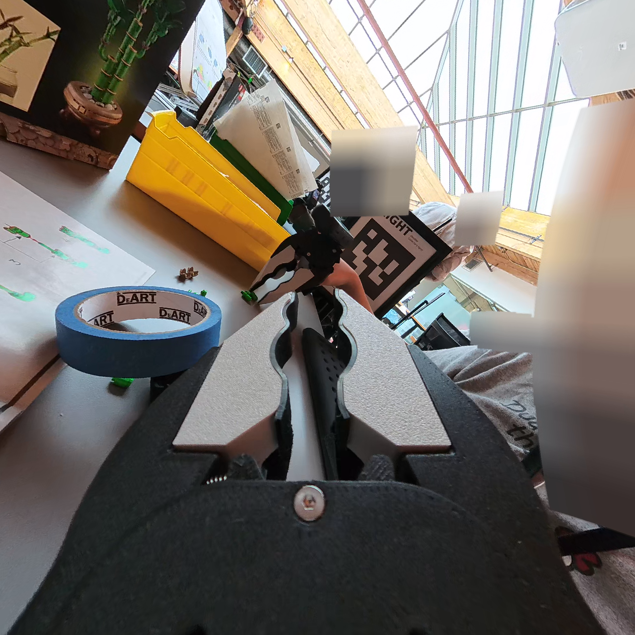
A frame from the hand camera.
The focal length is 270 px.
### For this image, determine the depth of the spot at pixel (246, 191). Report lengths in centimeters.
Estimated at 62.0 centimeters.

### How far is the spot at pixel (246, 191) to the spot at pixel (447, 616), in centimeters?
69.6 centimeters

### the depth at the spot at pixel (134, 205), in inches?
Its depth is about 14.4 inches.

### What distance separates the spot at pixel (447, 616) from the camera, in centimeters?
The camera is 3.8 centimeters from the spot at pixel (447, 616).

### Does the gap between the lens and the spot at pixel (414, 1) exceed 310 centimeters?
Yes.

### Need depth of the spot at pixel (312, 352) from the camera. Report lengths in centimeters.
43.0 centimeters, roughly.

